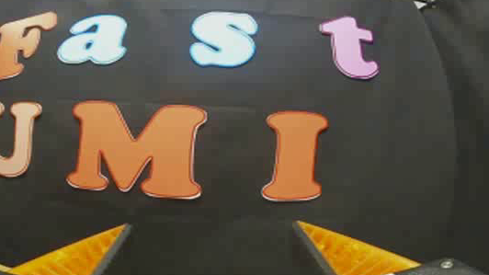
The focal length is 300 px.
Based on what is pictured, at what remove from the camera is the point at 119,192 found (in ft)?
2.171

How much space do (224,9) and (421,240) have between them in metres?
0.949

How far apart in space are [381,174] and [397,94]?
26.6cm

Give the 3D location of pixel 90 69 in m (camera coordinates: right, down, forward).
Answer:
(-0.399, -0.203, 0.694)

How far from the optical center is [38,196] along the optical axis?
0.644m

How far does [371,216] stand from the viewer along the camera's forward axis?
72.0 centimetres

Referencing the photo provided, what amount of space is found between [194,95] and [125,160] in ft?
0.793

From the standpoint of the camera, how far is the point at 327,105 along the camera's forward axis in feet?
2.432

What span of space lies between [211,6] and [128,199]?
619 millimetres

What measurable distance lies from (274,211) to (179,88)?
1.334 ft

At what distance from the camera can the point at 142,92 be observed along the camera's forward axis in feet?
2.280

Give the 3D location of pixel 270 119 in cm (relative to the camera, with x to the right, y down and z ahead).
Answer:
(6.3, -5.0, 71.5)

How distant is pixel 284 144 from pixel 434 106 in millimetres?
515

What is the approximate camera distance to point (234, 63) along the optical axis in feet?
2.395

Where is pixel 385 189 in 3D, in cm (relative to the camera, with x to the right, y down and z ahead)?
(37.9, 15.9, 73.5)

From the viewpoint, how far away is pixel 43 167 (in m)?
0.652

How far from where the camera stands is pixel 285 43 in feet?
2.466

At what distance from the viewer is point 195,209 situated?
26.49 inches
